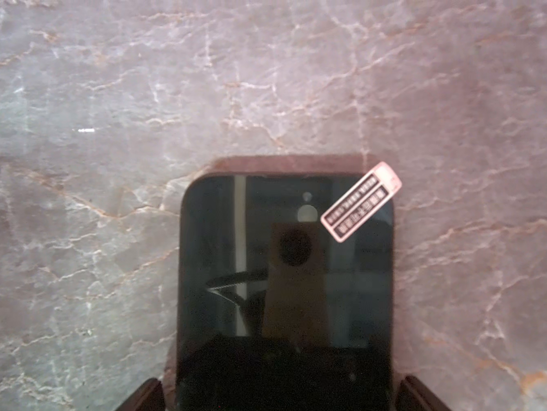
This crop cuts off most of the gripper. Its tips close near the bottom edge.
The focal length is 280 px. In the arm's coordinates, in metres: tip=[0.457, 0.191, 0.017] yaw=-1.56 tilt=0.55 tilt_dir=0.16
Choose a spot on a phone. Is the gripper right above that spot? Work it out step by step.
Phone: at (285, 384)
Spot straight below the gripper: (273, 396)
Offset right in the picture: about 0.004 m
Offset up in the picture: about 0.005 m
Picture right, in the arm's axes = (cos(yaw), sin(yaw)) = (cos(-1.56), sin(-1.56)) = (0.011, -1.000)
Picture up, in the arm's axes = (-sin(yaw), cos(yaw)) = (1.000, 0.011)
Move = offset right * picture right + offset up * picture up = 0.004 * (0.011, -1.000) + 0.005 * (1.000, 0.011) = (0.005, -0.004) m
Goal = tip + move = (0.457, 0.191) + (0.005, -0.004) = (0.462, 0.187) m
Distance to move = sqrt(0.005^2 + (-0.004)^2) = 0.006 m
Lined up (within 0.02 m)? 0.006 < 0.02, so yes
